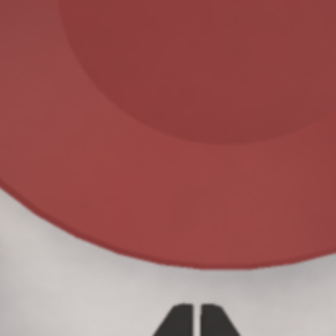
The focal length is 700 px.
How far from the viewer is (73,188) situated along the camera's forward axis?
8.75 inches

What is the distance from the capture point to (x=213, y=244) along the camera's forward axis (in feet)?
0.759

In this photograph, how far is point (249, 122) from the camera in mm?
222

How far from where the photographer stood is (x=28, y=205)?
21.9 cm

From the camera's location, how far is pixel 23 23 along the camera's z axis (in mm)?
200
